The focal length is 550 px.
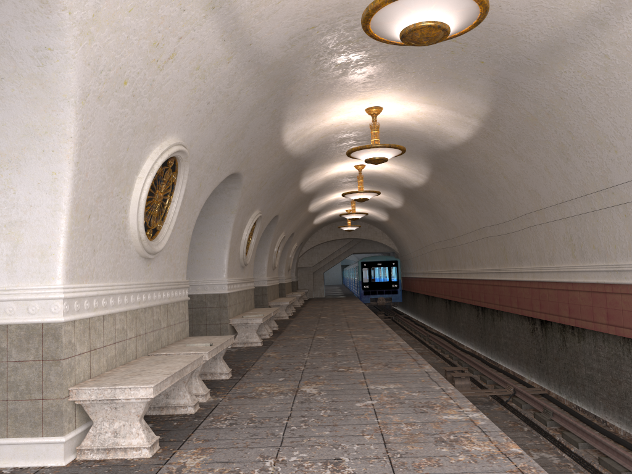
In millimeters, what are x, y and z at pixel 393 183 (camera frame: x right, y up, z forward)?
(2271, 1565, 16046)

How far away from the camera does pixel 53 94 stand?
3.53m

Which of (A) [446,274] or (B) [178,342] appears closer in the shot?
(B) [178,342]

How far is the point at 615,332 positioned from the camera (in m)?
7.22

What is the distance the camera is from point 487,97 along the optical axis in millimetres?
7731

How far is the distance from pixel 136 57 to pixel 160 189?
176 cm

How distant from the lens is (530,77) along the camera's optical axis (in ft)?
21.7

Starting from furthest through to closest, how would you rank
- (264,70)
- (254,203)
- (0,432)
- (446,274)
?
(446,274) > (254,203) > (264,70) > (0,432)

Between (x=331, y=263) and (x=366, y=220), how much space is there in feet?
14.8

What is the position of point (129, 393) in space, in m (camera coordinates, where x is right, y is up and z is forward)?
(-1.30, -1.10, 3.84)

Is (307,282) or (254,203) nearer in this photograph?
(254,203)

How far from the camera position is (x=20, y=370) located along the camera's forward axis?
3806mm

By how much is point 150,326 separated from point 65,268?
6.17ft

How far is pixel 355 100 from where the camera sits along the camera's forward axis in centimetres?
873

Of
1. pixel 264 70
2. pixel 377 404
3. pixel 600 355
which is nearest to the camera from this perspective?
pixel 377 404

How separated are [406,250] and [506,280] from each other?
549 inches

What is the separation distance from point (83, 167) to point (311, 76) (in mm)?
3892

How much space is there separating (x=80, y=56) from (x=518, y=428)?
7609 millimetres

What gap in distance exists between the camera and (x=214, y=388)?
20.3 feet

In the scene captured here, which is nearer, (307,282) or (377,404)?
(377,404)

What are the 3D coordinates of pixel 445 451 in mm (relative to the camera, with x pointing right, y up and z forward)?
(879, -1459, 3723)

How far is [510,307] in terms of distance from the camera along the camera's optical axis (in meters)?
11.4

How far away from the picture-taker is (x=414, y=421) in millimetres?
4507
